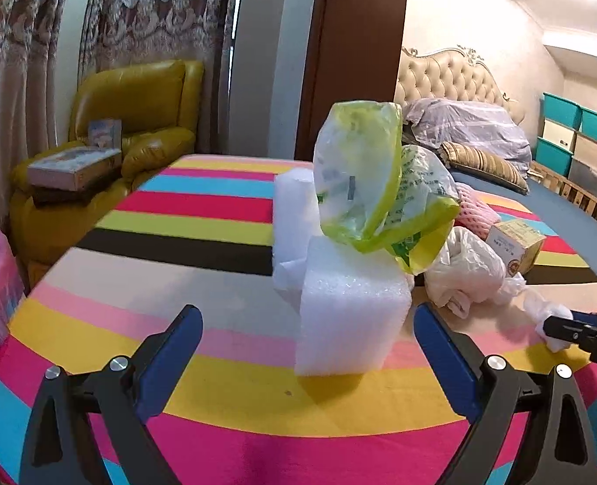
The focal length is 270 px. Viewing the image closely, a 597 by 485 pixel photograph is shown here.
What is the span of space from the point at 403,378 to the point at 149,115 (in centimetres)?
152.8

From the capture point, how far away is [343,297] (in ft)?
0.368

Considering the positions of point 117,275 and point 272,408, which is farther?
point 117,275

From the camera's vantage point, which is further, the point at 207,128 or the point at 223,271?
the point at 207,128

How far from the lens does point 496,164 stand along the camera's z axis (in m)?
1.141

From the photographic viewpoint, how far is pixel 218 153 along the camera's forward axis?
5.313 ft

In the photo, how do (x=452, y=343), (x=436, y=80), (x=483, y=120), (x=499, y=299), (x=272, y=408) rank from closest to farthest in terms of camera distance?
(x=452, y=343), (x=272, y=408), (x=499, y=299), (x=483, y=120), (x=436, y=80)

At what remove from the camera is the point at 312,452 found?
0.106 metres

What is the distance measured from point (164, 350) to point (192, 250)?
6.96 inches

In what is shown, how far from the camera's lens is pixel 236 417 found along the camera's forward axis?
0.120 meters

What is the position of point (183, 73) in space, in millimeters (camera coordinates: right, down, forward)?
(-652, -930, 1183)

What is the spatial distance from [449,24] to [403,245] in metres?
2.616

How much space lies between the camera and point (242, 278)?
21.8 cm

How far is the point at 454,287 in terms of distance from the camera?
6.97 inches

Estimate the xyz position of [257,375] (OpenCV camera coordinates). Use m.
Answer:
(-0.025, 0.079, 0.145)

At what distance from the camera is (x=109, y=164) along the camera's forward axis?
2.965ft

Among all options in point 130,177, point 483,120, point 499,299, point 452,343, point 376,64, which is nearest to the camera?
point 452,343

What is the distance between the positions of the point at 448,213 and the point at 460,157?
141.9 cm

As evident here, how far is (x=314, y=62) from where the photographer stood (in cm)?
60.8

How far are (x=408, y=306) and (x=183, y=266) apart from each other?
0.606 feet

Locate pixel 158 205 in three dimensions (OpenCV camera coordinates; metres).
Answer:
(-0.184, -0.047, 0.316)

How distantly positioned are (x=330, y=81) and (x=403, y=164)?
2.125ft
